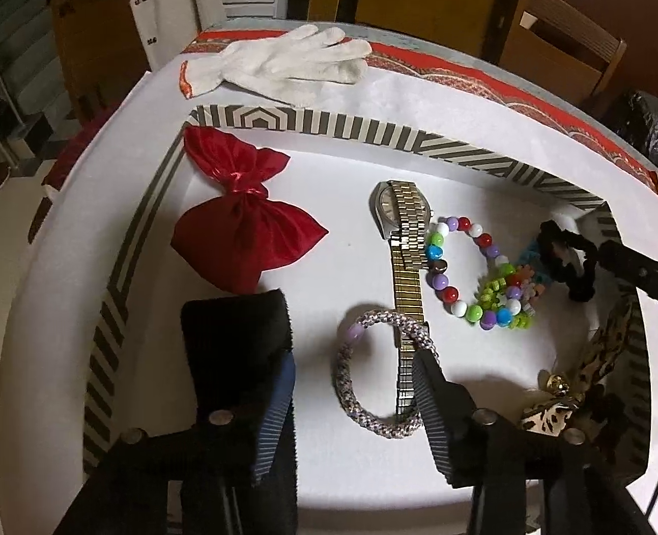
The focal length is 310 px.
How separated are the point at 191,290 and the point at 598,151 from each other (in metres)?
0.50

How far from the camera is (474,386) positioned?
149mm

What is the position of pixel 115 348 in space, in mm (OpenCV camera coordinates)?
(-101, 37, 118)

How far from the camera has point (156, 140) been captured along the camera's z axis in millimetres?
202

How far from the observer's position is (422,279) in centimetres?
17.3

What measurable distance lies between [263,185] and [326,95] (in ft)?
0.41

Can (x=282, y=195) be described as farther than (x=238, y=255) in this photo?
Yes

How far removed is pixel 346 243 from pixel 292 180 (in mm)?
54

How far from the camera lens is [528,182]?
0.19 meters

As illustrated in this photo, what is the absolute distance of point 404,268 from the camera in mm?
173

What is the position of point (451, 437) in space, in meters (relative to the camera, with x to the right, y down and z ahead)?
(0.031, 0.044, 0.068)

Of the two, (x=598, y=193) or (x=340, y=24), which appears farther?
(x=340, y=24)

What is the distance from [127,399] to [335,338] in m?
0.11

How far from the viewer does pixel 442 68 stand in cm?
29.5

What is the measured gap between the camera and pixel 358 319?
0.15 meters

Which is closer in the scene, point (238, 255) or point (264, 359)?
point (264, 359)

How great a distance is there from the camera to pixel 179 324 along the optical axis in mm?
147

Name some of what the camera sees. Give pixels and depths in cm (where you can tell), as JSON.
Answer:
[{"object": "red bow", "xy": [248, 231], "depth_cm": 14.8}, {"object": "gold watch", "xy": [405, 241], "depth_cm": 17.8}, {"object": "leopard-print bow", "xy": [594, 368], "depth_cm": 13.2}, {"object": "white glove", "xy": [283, 63], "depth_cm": 24.4}, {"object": "striped-rim tray", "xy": [304, 122], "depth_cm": 18.1}, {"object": "woven bracelet", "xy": [380, 368]}]
